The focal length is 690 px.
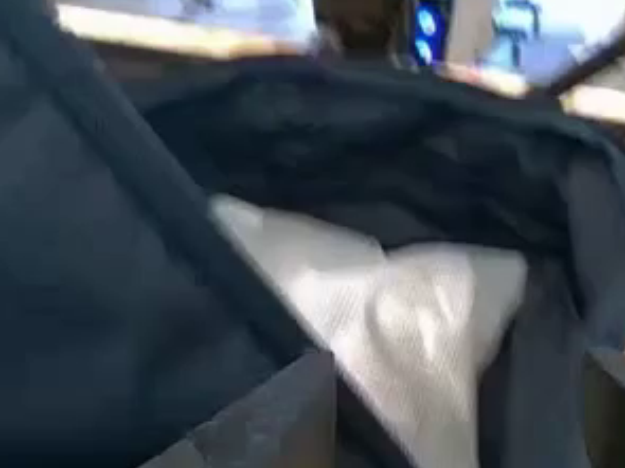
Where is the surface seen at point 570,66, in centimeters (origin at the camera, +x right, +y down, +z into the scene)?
(22.4, -14.6, 57.7)

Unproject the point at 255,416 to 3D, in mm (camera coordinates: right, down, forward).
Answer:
(-6, 21, 79)

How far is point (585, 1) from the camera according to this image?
12.037 ft

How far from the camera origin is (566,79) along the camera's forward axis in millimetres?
581

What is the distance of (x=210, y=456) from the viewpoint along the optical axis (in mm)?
69

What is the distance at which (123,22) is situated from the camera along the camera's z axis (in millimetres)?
864

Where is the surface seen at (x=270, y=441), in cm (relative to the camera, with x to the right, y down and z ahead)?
(-0.4, 2.2, 7.2)

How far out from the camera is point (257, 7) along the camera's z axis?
3.724 meters

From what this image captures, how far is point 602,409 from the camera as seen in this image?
0.090m

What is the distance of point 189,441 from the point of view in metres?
0.073

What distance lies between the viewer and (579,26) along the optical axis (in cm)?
361.7

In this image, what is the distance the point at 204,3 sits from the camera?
3710 millimetres
